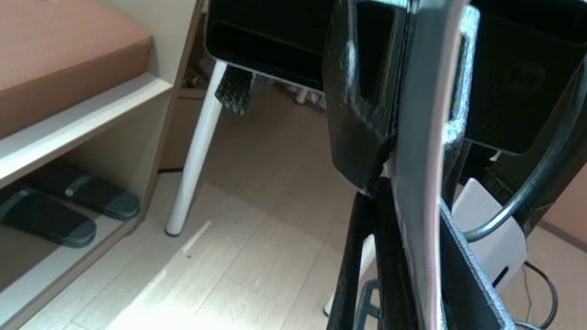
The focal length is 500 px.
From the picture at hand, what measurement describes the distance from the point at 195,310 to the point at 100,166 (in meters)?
0.413

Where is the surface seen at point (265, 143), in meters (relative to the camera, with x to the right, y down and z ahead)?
(-0.095, -0.070, 1.820)

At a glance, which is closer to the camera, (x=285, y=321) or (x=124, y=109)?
(x=124, y=109)

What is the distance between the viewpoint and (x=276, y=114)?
1997mm

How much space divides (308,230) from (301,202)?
12.6 cm

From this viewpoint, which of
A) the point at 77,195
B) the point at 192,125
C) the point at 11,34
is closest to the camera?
the point at 11,34

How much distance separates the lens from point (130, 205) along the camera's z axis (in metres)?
1.239

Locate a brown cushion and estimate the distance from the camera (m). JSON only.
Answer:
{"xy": [20, 71], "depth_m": 0.777}

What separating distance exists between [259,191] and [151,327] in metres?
0.602

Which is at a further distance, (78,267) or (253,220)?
(253,220)

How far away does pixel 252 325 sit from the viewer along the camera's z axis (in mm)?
1190

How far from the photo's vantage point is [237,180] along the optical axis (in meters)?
1.601

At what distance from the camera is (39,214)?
111.7cm

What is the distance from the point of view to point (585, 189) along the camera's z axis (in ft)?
6.526

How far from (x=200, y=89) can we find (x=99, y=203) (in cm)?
40.7

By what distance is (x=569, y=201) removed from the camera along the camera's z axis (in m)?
2.044

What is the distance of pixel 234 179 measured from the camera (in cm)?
160.2

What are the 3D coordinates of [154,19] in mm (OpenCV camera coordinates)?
(-264, -278, 1037)
